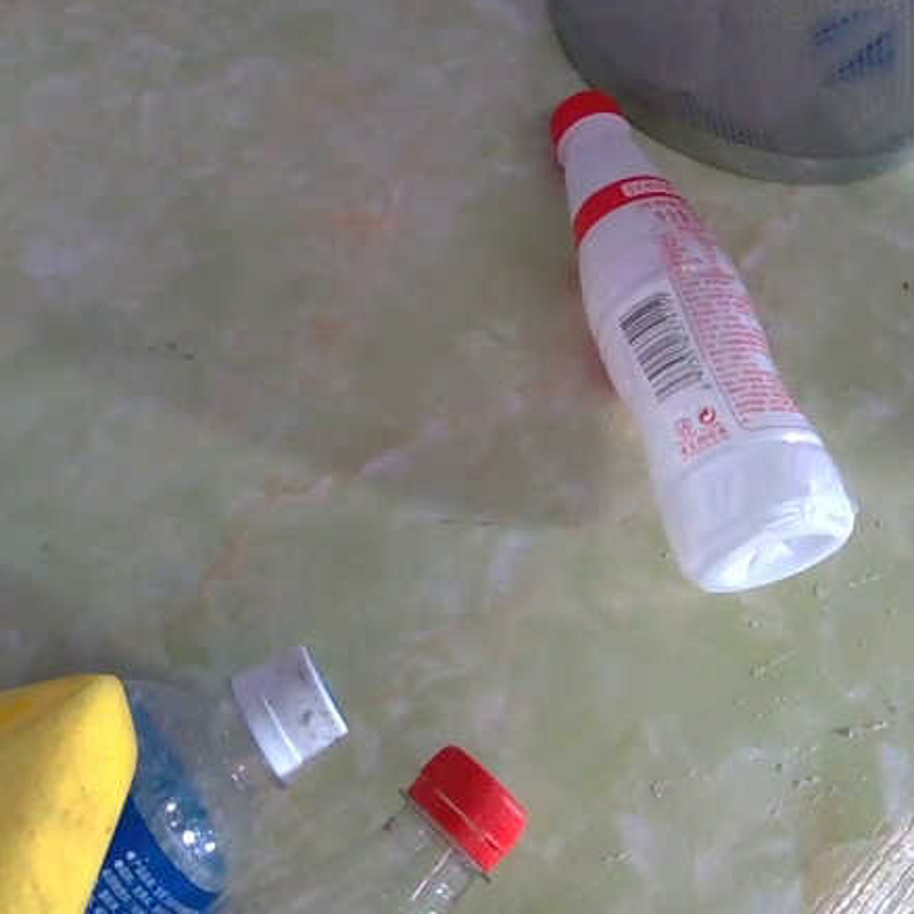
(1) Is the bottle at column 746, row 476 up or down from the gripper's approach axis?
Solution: down
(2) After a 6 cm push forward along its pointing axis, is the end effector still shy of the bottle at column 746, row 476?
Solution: yes
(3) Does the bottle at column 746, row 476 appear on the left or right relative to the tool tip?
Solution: right
